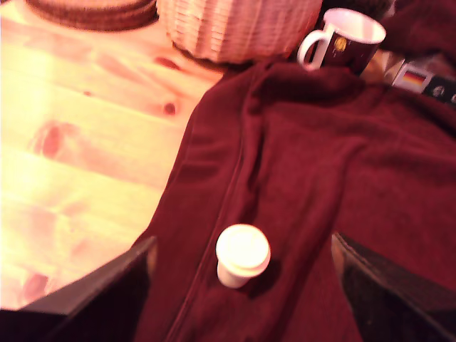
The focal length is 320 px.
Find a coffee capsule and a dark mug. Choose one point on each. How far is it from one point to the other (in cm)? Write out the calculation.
Coffee capsule: at (241, 254), depth ≈ 21.3 cm
Dark mug: at (345, 40), depth ≈ 40.1 cm
Difference in the image plane ≈ 25.7 cm
Depth difference = 40.1 − 21.3 = 18.8 cm
Total distance = √(difference in the image plane² + depth difference²) = √(25.7² + 18.8²) = 31.8 cm
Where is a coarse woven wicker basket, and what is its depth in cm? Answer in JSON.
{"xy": [238, 27], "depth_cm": 38.6}
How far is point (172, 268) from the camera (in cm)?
24.0
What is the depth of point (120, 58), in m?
0.402
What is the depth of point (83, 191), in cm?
27.3
